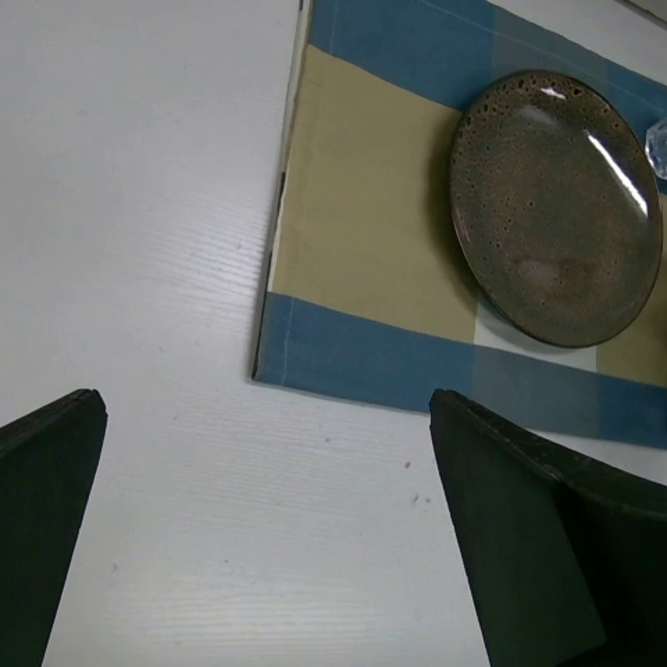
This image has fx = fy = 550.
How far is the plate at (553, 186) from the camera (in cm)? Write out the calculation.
Real size ~ 23.9 cm
Edge pixels: (504, 78), (608, 337)
Apparent size = sqrt((608 - 504)**2 + (337 - 78)**2) = 279 px
Distance from the camera = focal length * real size / apparent size = 550 * 23.9 / 279 = 47.1 cm
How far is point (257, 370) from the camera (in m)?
0.372
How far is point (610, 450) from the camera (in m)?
0.485
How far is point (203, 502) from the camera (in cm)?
35.8
